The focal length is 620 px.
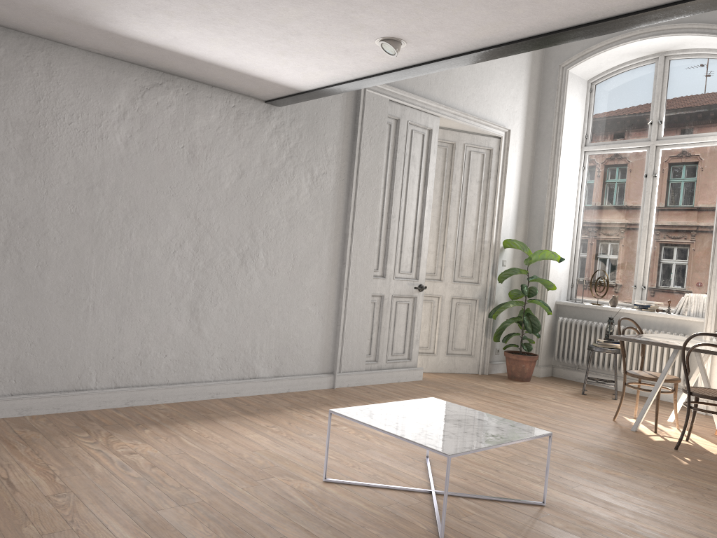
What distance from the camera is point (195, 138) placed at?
476 centimetres

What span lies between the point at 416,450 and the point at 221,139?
279 centimetres

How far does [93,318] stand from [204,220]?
110 centimetres

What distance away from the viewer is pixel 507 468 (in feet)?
12.8

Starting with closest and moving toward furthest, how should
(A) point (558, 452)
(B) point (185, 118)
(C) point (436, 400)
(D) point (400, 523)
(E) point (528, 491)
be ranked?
(D) point (400, 523) → (E) point (528, 491) → (C) point (436, 400) → (A) point (558, 452) → (B) point (185, 118)

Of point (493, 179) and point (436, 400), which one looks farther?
point (493, 179)

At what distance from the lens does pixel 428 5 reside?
2.98m

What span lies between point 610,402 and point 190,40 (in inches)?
205

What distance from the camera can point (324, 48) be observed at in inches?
147

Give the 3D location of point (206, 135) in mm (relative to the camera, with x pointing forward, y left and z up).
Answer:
(4825, 1178, 1078)

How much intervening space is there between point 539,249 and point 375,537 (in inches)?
220

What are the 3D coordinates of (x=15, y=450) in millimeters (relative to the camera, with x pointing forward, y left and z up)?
(3425, 1890, -973)

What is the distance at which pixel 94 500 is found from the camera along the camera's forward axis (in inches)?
113

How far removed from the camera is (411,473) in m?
3.64

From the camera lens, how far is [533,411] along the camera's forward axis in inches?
221

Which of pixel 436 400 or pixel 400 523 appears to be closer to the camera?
pixel 400 523

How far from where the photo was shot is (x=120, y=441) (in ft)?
12.3

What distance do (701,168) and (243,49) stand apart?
17.6ft

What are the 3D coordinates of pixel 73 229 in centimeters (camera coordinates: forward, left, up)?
(423, 194, 31)

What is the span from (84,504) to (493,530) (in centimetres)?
189

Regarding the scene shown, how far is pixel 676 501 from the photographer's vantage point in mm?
3554

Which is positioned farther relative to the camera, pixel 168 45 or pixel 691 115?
pixel 691 115

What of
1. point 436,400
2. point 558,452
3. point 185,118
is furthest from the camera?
point 185,118
